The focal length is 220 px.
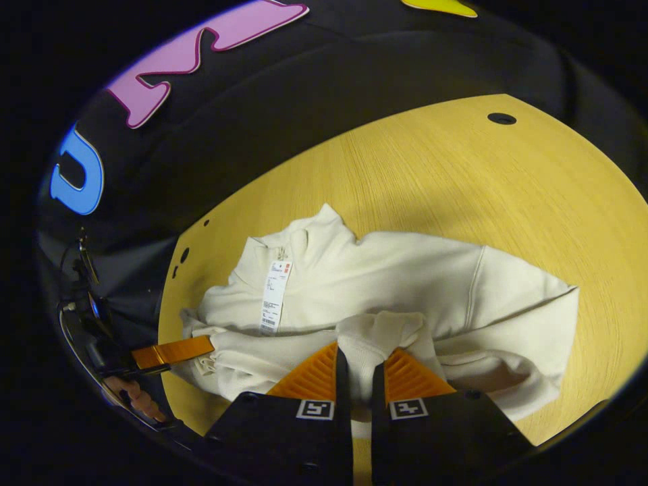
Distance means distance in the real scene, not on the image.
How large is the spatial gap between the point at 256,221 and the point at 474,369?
40.2 centimetres

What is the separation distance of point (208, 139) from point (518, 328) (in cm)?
57.5

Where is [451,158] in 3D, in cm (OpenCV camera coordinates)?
(17.4, -13.9, 24.5)

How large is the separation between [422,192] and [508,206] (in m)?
0.110

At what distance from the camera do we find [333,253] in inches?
9.79

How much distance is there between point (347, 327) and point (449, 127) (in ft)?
1.258

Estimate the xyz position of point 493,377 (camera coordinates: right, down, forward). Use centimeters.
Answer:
(11.8, 11.4, 9.1)

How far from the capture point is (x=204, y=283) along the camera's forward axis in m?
0.396

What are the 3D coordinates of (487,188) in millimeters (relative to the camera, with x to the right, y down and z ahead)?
(191, -77, 197)

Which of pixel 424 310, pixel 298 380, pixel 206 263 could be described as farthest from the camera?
pixel 206 263

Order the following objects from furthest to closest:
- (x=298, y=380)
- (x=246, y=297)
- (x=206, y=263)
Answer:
(x=206, y=263) → (x=246, y=297) → (x=298, y=380)

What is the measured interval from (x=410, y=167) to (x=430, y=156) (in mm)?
37

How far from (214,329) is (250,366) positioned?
5.03 inches

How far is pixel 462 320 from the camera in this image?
14.0 centimetres

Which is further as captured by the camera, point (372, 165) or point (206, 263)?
point (206, 263)

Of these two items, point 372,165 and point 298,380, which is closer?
point 298,380

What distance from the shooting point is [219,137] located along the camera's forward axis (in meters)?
0.368

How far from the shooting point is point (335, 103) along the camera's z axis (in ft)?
1.170

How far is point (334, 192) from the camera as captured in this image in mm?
321

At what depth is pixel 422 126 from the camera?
0.312 metres

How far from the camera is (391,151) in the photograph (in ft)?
1.016

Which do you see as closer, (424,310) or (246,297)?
(424,310)

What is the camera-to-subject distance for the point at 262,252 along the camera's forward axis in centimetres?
31.6
